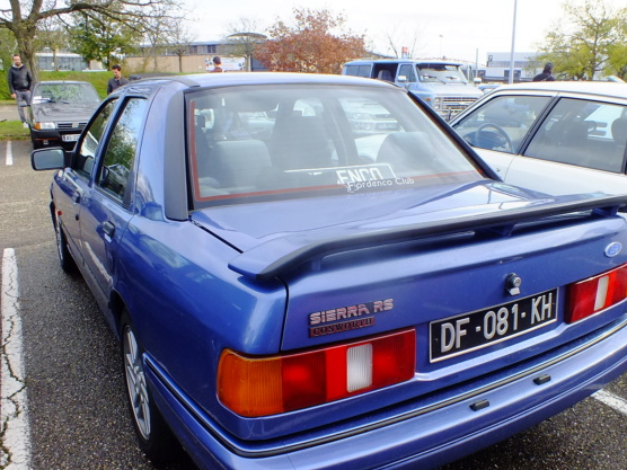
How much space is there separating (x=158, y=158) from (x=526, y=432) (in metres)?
2.03

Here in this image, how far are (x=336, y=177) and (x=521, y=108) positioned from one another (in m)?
2.61

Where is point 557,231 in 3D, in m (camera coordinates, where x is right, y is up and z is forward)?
(0.86, 0.01, 1.97)

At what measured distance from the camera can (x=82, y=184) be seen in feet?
11.4

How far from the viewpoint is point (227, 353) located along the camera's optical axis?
5.19 feet

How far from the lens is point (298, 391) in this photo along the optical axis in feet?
5.17

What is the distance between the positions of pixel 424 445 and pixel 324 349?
1.47ft

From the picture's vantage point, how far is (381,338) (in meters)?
1.64

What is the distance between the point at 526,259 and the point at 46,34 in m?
21.1

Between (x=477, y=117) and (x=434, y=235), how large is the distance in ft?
11.5

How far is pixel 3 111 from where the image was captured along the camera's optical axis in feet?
92.3

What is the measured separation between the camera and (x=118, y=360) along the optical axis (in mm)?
3535

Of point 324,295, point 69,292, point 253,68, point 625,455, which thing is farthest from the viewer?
point 253,68

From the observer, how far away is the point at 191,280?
1.80 m

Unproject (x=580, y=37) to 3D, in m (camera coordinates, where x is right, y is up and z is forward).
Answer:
(20.03, 14.82, 42.59)

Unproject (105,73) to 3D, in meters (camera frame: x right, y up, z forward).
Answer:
(-17.11, 13.31, 49.88)

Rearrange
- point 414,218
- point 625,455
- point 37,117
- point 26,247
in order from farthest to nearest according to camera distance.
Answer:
point 37,117 > point 26,247 > point 625,455 > point 414,218

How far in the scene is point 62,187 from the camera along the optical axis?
4087mm

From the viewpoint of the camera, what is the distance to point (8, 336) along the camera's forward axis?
3.92 meters

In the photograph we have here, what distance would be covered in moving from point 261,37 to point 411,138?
45.8 m

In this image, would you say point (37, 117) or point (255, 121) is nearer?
point (255, 121)

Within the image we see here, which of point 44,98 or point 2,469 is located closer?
point 2,469

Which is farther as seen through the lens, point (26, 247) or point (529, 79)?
point (529, 79)
